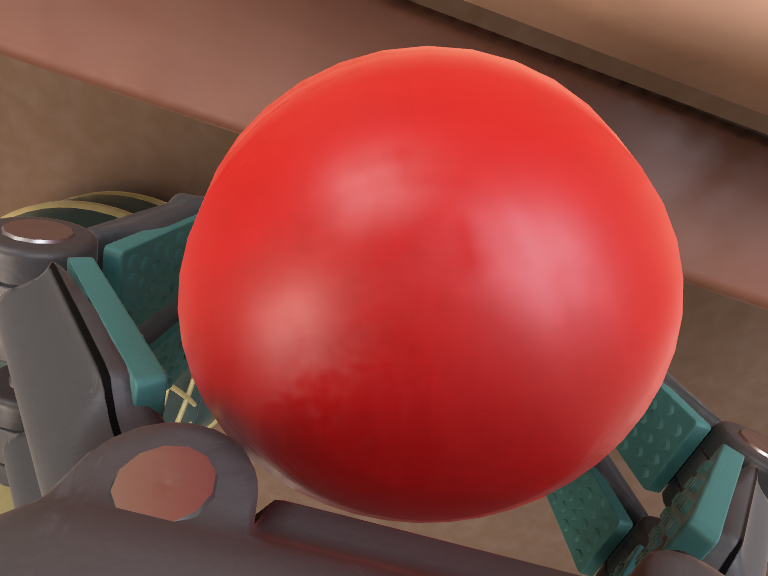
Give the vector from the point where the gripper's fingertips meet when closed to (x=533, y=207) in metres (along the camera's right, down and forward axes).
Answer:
(0.008, -0.021, -0.101)

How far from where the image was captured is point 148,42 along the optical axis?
0.116 metres

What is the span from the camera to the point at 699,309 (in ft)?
2.984

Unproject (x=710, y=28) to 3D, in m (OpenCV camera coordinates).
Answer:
(0.065, -0.051, 0.080)

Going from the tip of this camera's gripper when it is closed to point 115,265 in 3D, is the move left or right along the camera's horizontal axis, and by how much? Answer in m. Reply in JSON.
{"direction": "left", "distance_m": 0.051}

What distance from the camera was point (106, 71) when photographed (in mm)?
119

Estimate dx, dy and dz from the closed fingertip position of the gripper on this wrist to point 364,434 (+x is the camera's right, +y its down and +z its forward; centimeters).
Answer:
(-0.4, -0.4, -9.6)

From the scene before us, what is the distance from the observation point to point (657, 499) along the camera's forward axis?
3.679 ft

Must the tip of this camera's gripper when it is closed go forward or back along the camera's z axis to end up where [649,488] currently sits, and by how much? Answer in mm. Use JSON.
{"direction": "back", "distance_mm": 39}

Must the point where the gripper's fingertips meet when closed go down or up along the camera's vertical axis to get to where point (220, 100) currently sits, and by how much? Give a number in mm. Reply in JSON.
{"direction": "up", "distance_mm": 71}

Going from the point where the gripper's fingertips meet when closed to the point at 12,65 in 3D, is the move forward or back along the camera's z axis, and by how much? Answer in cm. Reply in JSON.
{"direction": "forward", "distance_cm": 64.6}

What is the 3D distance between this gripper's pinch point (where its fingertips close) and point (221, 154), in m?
0.821

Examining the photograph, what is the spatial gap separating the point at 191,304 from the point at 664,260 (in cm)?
4.0

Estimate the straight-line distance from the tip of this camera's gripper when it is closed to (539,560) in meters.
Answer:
1.446

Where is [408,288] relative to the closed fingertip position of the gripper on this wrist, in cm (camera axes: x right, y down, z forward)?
(-0.1, -1.5, -10.1)

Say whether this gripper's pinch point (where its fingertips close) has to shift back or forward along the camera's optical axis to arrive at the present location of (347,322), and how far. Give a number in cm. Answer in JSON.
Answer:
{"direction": "back", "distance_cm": 10.0}

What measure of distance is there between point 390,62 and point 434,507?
0.038 m

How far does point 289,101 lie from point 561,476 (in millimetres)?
40

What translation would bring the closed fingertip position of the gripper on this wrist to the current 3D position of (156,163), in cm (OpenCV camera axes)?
(-47.1, -27.2, 70.4)

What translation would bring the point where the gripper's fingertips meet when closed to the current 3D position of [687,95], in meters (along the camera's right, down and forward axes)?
(0.563, -0.374, 0.625)
